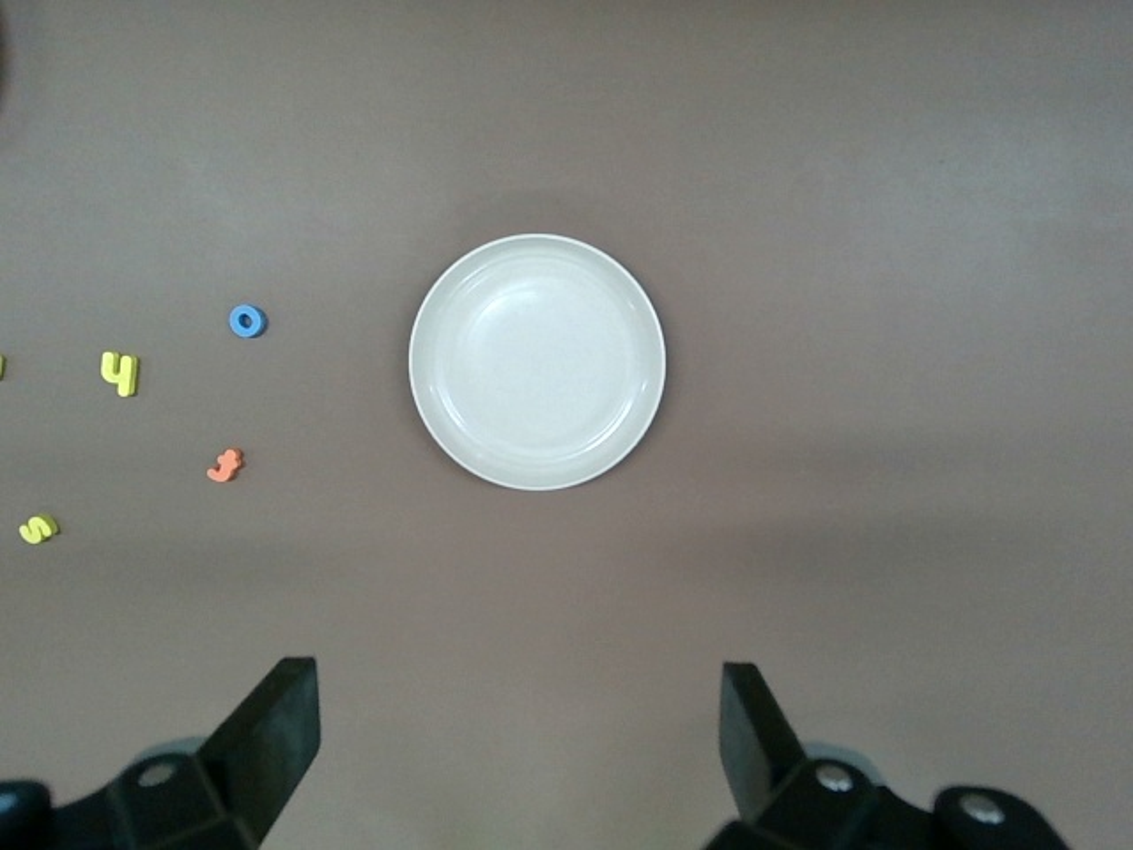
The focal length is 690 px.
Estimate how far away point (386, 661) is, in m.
0.600
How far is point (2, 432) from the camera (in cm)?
56.0
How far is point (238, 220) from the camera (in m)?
0.532
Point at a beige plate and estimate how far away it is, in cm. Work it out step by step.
Position in the image: (537, 360)
Edge pixels: (408, 363), (666, 363)
Size in pixels = 666 - 408 = 258 px
True size ≈ 20.0 cm
Depth = focal length × true size / size in pixels = 690 × 20.0 / 258 = 53.5 cm
